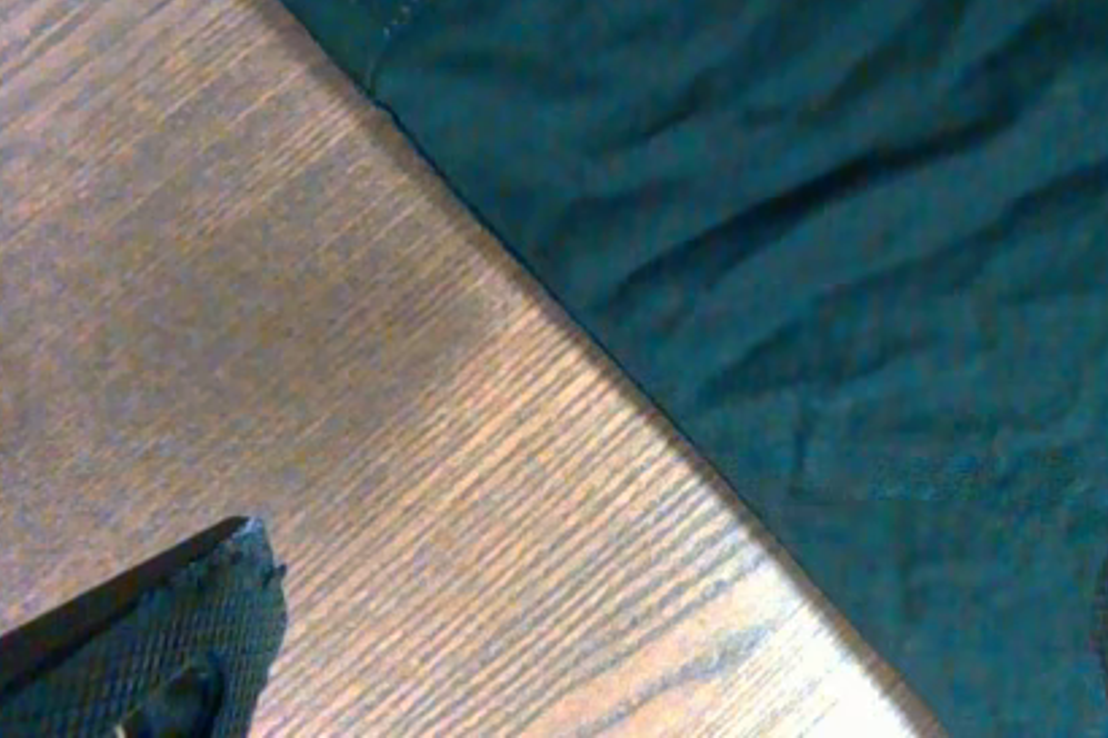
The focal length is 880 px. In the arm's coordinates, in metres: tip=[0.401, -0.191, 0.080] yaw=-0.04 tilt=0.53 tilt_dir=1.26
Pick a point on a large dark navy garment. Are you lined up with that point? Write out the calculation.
Large dark navy garment: at (979, 90)
Where the gripper would land: (620, 447)
Offset right in the picture ~ 0.084 m
Offset up in the picture ~ 0.081 m
Picture right, in the arm's axes = (cos(yaw), sin(yaw)) = (cos(-0.04), sin(-0.04)) = (0.999, -0.040)
Picture up, in the arm's axes = (-sin(yaw), cos(yaw)) = (0.040, 0.999)
Move = offset right * picture right + offset up * picture up = 0.084 * (0.999, -0.040) + 0.081 * (0.040, 0.999) = (0.087, 0.078) m
Target = tip + move = (0.401, -0.191) + (0.087, 0.078) = (0.488, -0.113) m
Distance to move = sqrt(0.087**2 + 0.078**2) = 0.117 m
Lined up (within 0.02 m)? 0.117 >= 0.02, so no
